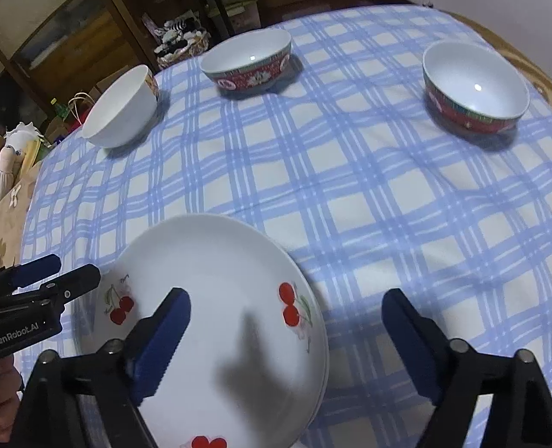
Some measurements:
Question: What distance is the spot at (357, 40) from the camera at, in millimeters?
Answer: 285

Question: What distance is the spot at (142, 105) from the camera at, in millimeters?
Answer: 284

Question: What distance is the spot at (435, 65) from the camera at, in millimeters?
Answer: 185

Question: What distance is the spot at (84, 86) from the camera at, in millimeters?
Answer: 1050

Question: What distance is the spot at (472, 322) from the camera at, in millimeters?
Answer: 136

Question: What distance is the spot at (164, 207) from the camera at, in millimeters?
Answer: 249

